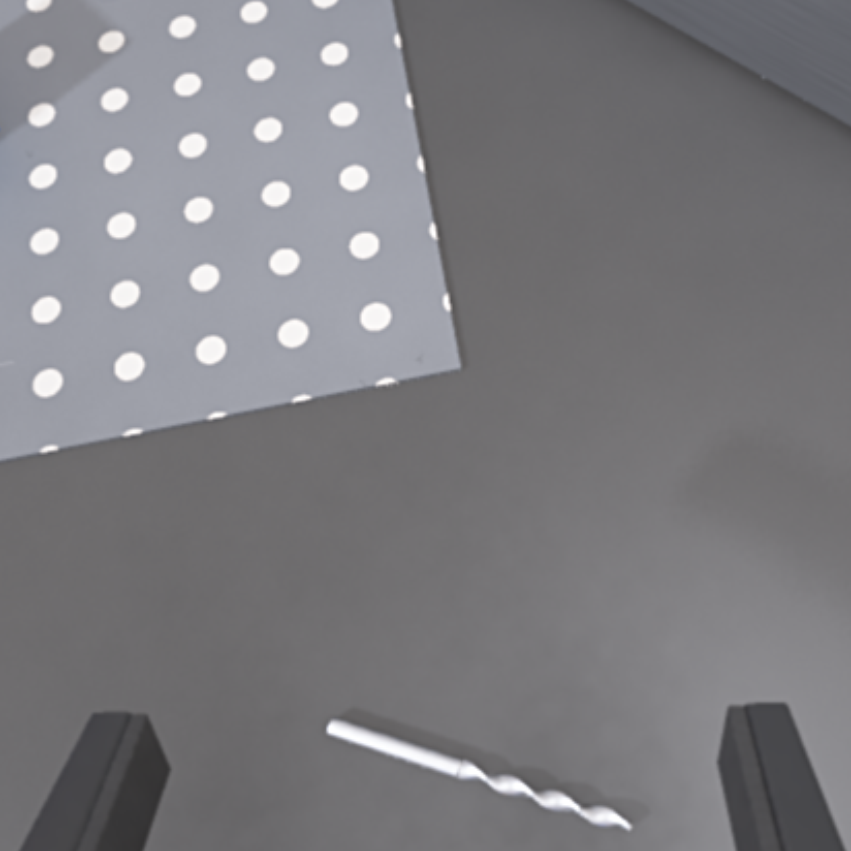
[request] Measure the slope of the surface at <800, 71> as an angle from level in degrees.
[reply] 90
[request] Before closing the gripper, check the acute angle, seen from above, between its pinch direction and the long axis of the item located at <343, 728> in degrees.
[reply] 18
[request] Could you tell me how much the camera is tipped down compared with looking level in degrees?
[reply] 67
